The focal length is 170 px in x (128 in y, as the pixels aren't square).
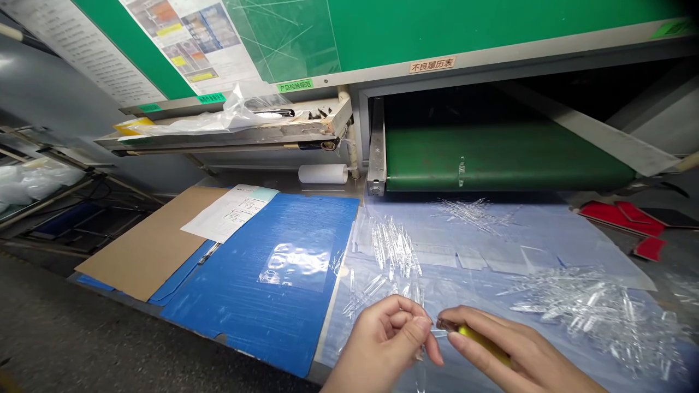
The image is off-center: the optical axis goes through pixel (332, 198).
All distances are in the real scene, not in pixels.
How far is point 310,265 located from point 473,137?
622 mm

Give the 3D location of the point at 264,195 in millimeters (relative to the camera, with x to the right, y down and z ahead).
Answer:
(-261, -15, 660)

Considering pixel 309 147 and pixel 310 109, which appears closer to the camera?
pixel 309 147

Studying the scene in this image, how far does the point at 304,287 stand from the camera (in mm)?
381

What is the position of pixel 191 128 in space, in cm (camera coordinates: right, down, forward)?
(-29.5, -19.4, 36.0)

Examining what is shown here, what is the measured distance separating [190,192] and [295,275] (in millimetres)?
753

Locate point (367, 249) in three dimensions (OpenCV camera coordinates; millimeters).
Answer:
(85, 163, 414)

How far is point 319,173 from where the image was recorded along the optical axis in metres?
0.599

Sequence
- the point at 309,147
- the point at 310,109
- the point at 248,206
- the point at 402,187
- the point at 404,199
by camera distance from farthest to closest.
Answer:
1. the point at 248,206
2. the point at 404,199
3. the point at 310,109
4. the point at 402,187
5. the point at 309,147

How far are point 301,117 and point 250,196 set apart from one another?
16.95 inches

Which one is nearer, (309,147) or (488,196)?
(309,147)

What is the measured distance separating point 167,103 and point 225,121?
396 millimetres

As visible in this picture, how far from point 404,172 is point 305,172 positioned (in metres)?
0.336

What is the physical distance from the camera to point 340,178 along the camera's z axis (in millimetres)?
580

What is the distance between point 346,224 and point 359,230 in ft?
0.156

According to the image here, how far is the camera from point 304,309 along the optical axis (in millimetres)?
347

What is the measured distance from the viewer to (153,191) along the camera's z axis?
61.04 inches

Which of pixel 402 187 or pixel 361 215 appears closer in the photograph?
pixel 402 187

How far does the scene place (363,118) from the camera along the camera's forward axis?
48.4 centimetres

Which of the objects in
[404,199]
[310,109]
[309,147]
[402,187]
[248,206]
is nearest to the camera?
[309,147]

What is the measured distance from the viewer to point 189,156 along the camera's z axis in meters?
0.786

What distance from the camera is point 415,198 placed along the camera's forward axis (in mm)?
508

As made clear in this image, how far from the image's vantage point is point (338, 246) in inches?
17.28
